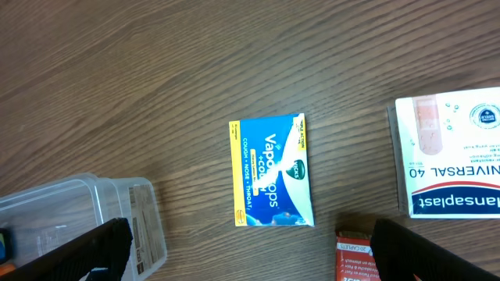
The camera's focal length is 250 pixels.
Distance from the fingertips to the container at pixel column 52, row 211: 403mm.
